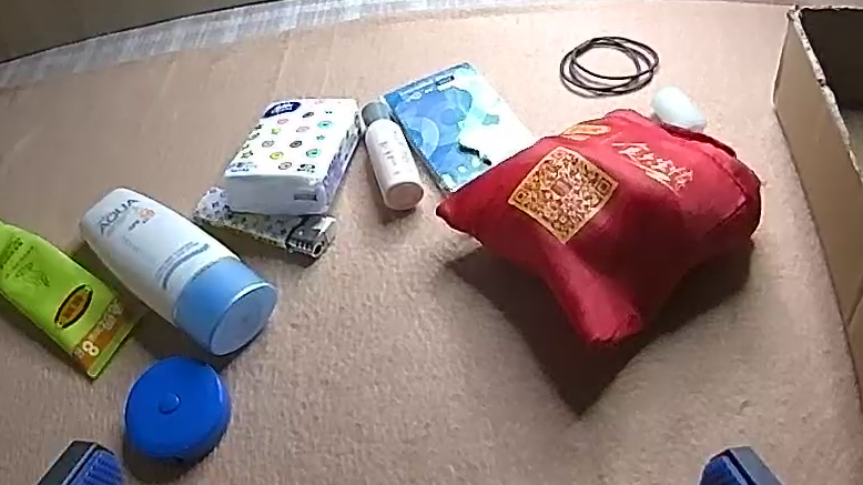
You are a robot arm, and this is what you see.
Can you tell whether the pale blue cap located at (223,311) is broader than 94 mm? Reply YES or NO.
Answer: NO
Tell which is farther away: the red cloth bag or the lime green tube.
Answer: lime green tube
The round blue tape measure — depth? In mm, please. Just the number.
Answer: 282
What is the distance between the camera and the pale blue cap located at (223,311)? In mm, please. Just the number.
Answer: 292
